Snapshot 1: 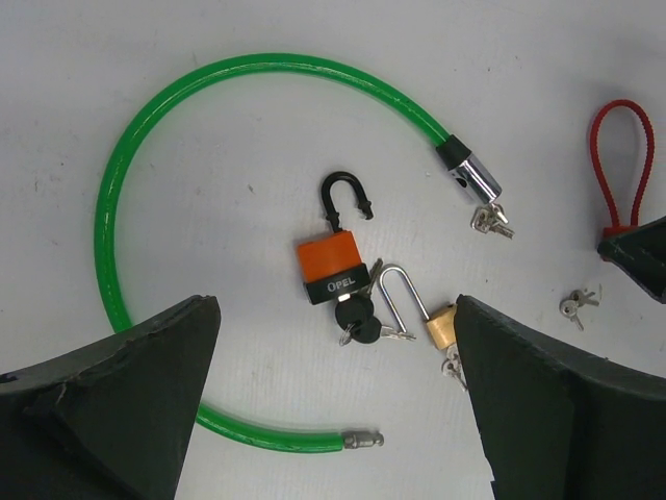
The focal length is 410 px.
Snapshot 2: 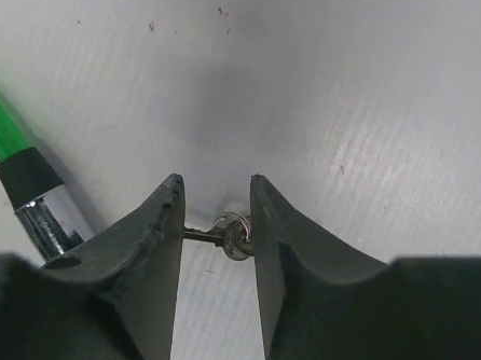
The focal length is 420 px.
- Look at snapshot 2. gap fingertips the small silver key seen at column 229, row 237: 30 millimetres
